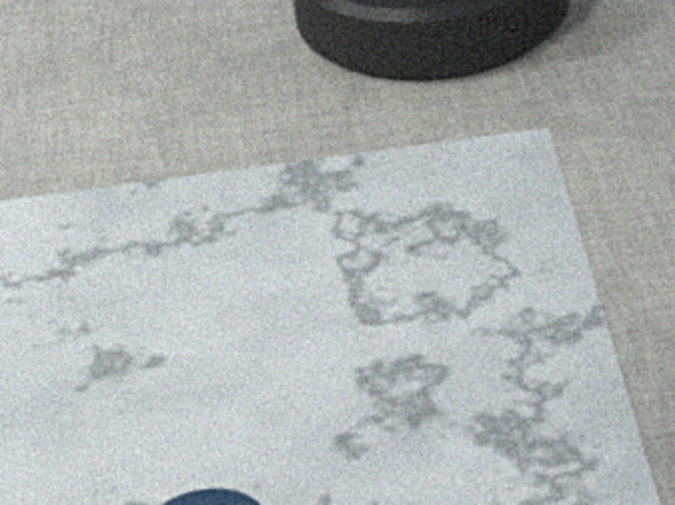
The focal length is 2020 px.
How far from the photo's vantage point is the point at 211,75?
87.4 cm

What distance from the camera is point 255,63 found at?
2.882ft

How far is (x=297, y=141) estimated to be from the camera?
826mm

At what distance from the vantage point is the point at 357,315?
2.395 ft

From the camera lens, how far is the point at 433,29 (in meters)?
0.832

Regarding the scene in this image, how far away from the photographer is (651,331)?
2.312ft

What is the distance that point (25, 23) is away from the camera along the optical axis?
3.043 feet

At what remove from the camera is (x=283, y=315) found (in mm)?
735
